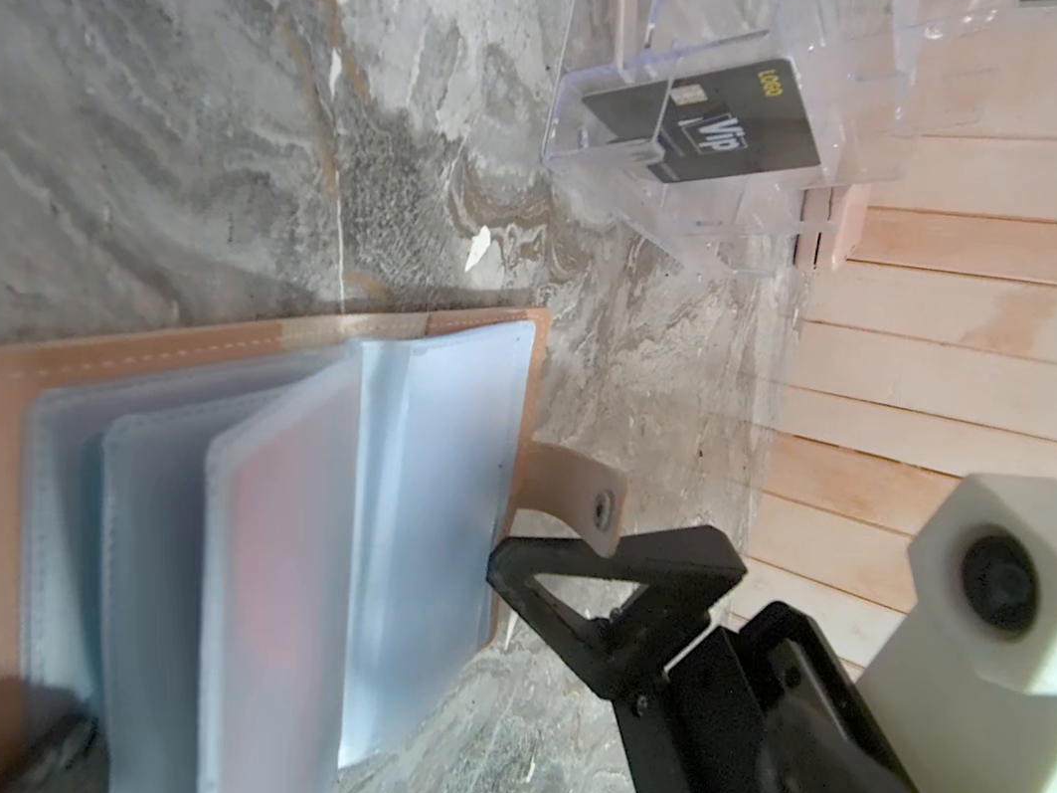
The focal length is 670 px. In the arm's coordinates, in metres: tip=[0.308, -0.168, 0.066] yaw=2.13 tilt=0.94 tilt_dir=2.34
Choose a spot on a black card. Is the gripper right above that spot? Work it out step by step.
Black card: at (738, 128)
Spot straight below the gripper: (213, 597)
Error right in the picture ~ 0.167 m
Error up in the picture ~ 0.078 m
Picture right, in the arm's axes = (cos(yaw), sin(yaw)) = (cos(2.13), sin(2.13)) = (-0.531, 0.848)
Picture up, in the arm's axes = (-sin(yaw), cos(yaw)) = (-0.848, -0.531)
Move = error right * picture right + error up * picture up = 0.167 * (-0.531, 0.848) + 0.078 * (-0.848, -0.531) = (-0.155, 0.100) m
New position = tip + move = (0.308, -0.168) + (-0.155, 0.100) = (0.153, -0.068) m
Length of the move = sqrt((-0.155)**2 + 0.100**2) = 0.184 m
Lined up (within 0.02 m)? 0.184 >= 0.02, so no
